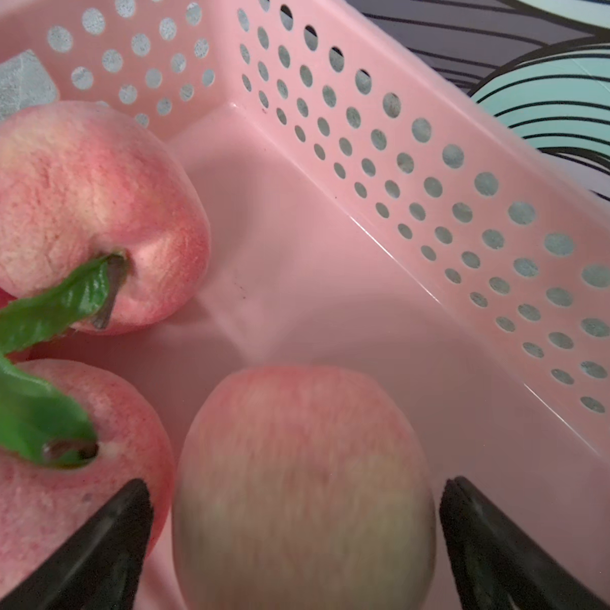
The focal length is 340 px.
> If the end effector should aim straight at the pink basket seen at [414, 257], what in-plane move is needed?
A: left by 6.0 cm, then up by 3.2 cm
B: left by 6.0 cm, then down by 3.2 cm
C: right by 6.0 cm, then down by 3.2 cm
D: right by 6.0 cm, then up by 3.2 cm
D
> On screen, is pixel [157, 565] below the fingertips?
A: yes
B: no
A
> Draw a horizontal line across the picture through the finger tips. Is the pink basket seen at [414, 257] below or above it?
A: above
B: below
A
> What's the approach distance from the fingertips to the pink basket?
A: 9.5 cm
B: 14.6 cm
A
